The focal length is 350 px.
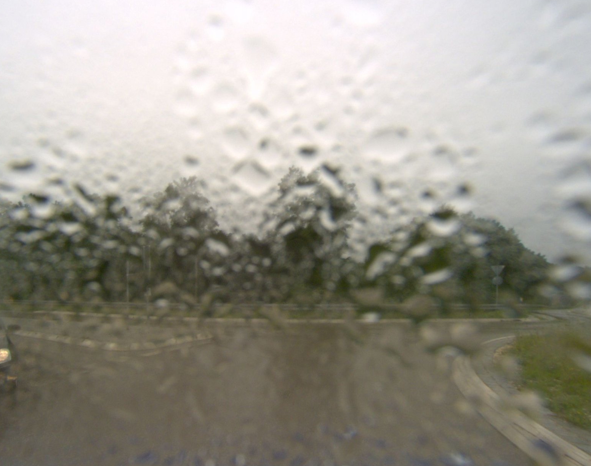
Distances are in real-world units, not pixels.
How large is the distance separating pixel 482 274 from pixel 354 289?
24.7 metres

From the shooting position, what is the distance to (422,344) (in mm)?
11502

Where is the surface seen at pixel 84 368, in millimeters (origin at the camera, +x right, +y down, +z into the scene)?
(-4650, 2925, 6586)

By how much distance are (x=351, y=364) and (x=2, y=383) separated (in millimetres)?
6843

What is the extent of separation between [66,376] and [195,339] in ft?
15.7

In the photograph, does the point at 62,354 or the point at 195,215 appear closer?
the point at 62,354

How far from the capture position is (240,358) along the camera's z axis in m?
8.33

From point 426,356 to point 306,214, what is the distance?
24.0m

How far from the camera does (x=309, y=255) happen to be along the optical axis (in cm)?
2821

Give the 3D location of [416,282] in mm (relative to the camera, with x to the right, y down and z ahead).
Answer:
(10010, 4452, 32033)

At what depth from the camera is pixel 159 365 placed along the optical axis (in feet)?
23.5

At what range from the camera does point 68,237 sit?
101ft

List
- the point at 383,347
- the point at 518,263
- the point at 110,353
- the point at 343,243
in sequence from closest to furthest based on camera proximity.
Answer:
the point at 110,353
the point at 383,347
the point at 343,243
the point at 518,263

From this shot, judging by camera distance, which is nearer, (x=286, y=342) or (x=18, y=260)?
(x=286, y=342)

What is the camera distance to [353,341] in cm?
1218

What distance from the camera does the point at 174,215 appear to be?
34.8 meters

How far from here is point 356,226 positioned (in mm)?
27250

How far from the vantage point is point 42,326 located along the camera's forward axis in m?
12.8

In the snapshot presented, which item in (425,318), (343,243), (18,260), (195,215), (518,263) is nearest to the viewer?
(425,318)

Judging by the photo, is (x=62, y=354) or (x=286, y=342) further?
(x=286, y=342)

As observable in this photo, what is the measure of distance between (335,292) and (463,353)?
16832 mm

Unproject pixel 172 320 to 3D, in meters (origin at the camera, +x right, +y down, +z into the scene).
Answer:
(-7.06, 4.91, 18.40)

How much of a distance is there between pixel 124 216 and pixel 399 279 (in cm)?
2931
